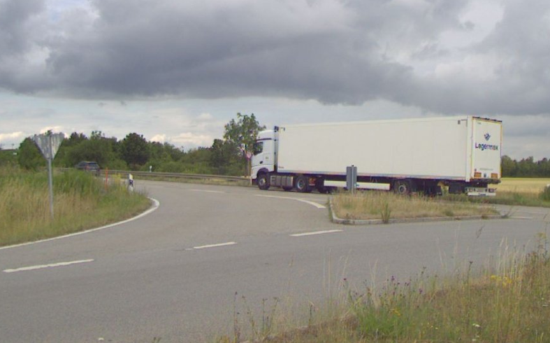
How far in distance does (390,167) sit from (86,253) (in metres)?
24.1

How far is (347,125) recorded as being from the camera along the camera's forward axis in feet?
114

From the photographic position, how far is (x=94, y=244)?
11.0 meters

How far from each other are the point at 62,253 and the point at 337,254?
4.32 meters

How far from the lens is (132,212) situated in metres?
17.5

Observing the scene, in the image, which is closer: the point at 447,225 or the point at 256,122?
the point at 447,225

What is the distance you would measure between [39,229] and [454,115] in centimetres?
2124

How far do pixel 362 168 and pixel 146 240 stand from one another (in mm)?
23530

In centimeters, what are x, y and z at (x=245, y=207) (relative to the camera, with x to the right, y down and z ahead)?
(-89, 104, 1883)

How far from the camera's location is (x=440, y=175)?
98.0 ft

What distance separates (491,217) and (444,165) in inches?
536

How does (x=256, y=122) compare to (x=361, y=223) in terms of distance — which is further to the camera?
(x=256, y=122)

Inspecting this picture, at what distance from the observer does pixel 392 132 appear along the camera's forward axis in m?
32.3

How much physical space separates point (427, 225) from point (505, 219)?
286cm

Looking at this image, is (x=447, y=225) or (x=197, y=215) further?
(x=197, y=215)

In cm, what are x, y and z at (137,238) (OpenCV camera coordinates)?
(-260, 122, 1180)

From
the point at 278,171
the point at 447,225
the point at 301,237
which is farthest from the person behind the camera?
the point at 278,171

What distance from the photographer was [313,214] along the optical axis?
1655 cm

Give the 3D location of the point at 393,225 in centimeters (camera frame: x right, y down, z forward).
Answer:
(264, 116, 1419)

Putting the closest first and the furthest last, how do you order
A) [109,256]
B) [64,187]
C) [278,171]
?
1. [109,256]
2. [64,187]
3. [278,171]

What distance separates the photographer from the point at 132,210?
1820cm

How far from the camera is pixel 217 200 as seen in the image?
2203 cm

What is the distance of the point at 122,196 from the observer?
21.9m
